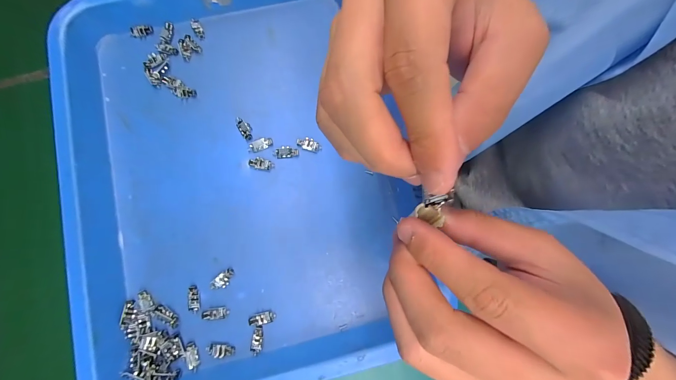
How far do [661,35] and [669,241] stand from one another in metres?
0.113

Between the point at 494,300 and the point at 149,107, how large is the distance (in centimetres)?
37.6

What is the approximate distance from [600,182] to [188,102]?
0.389m

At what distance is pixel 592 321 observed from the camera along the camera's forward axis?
108 millimetres

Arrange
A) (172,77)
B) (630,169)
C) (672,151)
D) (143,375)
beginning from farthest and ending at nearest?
(172,77)
(143,375)
(630,169)
(672,151)

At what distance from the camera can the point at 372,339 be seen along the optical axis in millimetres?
278

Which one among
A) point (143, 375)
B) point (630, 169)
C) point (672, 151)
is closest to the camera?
point (672, 151)

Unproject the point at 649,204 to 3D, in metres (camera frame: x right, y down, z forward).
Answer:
(0.199, 0.009, 0.189)

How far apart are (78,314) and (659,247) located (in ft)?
1.397

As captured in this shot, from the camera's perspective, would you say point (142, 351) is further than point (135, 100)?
No

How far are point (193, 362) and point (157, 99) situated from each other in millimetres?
280

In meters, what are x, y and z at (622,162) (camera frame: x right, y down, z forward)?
(0.190, -0.018, 0.198)

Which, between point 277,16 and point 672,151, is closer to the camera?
point 672,151

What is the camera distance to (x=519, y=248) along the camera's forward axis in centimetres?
14.3

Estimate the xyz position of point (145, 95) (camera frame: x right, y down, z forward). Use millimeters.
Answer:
(-218, -107, 336)

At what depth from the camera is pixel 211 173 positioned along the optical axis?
0.316 metres

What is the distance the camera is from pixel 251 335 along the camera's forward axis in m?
0.293

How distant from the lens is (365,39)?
0.107 meters

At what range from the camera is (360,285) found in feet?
1.011

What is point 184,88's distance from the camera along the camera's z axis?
13.12 inches

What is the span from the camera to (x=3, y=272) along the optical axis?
0.354 m

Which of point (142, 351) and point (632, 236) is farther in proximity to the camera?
point (142, 351)

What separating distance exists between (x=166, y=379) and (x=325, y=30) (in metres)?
0.408
